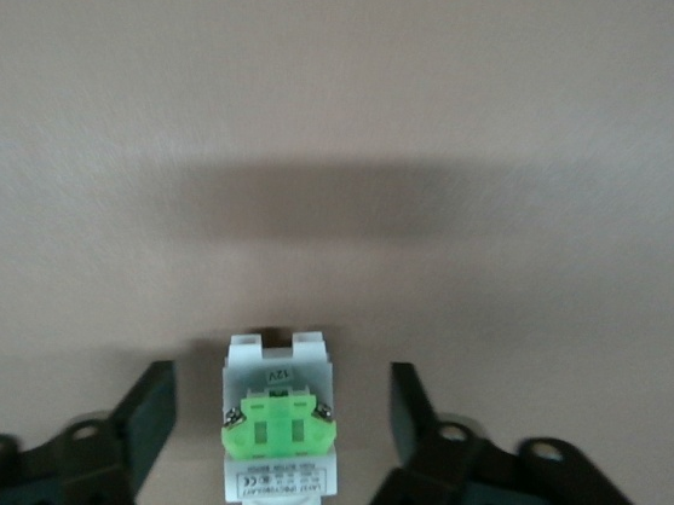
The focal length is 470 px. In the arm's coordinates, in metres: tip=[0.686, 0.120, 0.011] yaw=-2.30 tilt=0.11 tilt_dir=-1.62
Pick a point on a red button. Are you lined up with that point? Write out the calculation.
Red button: at (280, 425)
Spot straight below the gripper: (281, 397)
Gap right in the image ≈ -0.001 m
Gap up in the image ≈ -0.005 m
Image right, in the arm's axes = (cos(yaw), sin(yaw)) = (cos(-2.30), sin(-2.30)) = (-0.666, -0.746)
Image up, in the arm's axes = (-sin(yaw), cos(yaw)) = (0.746, -0.666)
Move = gap right × image right + gap up × image up = -0.001 × (-0.666, -0.746) + (-0.005) × (0.746, -0.666) = (-0.003, 0.004) m
New position = tip + move = (0.686, 0.120) + (-0.003, 0.004) = (0.683, 0.124) m
Distance to move = √((-0.003)² + 0.004²) = 0.005 m
Lined up (within 0.02 m)? 0.005 < 0.02, so yes
